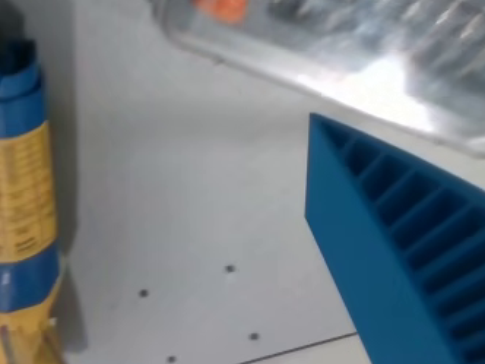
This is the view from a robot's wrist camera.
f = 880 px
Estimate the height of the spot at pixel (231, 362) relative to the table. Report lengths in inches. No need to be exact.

~0 inches

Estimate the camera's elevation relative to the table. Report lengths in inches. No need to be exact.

~11 inches

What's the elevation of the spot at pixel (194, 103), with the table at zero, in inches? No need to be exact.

~0 inches

